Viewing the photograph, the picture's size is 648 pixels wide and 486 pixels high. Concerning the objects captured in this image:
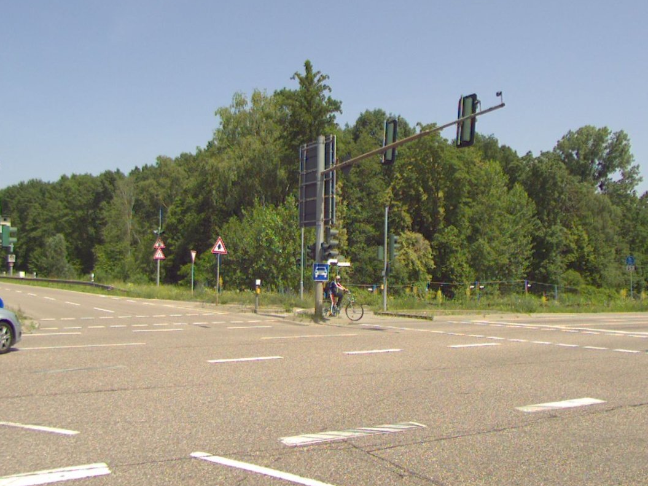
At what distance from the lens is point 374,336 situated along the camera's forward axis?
594 inches

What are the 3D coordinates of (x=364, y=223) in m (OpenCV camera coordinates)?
(4.52, -2.08, 69.52)

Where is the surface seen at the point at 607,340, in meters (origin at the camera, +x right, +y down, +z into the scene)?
(6.75, 2.25, 14.98)

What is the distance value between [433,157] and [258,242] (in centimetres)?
3077

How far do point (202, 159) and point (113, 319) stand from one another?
168ft

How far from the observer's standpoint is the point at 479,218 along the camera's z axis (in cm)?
6961

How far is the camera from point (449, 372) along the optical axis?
30.8 feet

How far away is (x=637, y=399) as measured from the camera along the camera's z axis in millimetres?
7443

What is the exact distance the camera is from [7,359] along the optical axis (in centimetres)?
975

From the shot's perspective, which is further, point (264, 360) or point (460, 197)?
point (460, 197)

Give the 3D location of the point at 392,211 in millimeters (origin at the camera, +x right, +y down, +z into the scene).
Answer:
(8773, -3974, 79996)

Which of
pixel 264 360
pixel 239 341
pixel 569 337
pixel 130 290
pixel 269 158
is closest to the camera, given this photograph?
pixel 264 360

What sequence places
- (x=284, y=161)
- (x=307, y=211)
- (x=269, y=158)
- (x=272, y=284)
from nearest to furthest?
(x=307, y=211), (x=272, y=284), (x=284, y=161), (x=269, y=158)

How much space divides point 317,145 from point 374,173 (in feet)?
167

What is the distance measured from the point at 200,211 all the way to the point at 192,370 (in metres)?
66.0

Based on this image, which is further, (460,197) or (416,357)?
(460,197)

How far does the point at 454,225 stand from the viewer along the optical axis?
65.8m

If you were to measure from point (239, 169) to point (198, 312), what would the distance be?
138 feet

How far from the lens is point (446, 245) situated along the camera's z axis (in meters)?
66.5

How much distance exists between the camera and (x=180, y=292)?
122 ft

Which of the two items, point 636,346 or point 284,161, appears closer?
point 636,346

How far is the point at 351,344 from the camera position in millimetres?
12845

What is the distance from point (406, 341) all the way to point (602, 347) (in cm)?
406
